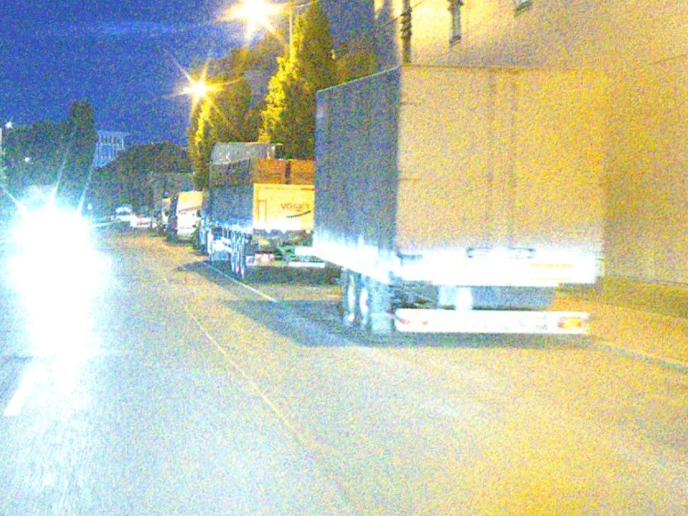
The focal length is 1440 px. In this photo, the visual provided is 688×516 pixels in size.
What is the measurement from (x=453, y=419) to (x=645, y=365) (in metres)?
5.04

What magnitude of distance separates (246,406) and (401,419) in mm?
1282

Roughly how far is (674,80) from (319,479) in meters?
19.2

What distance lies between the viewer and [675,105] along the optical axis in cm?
2611

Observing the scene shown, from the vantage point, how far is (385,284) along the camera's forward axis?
1944 cm

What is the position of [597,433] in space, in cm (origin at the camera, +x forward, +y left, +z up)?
(1056, -178, -119)

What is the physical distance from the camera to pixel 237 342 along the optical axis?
1732 centimetres

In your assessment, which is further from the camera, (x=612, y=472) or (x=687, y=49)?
(x=687, y=49)

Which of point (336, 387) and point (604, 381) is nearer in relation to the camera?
point (336, 387)

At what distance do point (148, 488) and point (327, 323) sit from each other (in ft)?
42.5

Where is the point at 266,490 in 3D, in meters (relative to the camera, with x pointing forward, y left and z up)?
(8.05, 0.44, -1.23)

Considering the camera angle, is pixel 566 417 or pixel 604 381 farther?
pixel 604 381

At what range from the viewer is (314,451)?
9426 mm

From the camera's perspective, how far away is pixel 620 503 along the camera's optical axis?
8.00 m

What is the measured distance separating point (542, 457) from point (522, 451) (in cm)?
27

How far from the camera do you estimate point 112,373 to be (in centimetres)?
1372

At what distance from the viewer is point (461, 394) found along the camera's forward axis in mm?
12562

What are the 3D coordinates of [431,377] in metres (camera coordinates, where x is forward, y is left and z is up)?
(13.73, -0.81, -1.07)

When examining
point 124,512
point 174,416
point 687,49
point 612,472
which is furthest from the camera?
point 687,49

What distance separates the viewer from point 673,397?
1281 centimetres

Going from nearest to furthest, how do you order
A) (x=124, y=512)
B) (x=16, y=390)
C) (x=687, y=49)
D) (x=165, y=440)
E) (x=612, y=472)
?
(x=124, y=512) → (x=612, y=472) → (x=165, y=440) → (x=16, y=390) → (x=687, y=49)

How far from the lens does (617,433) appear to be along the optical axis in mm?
10640

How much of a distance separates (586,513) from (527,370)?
7015 millimetres
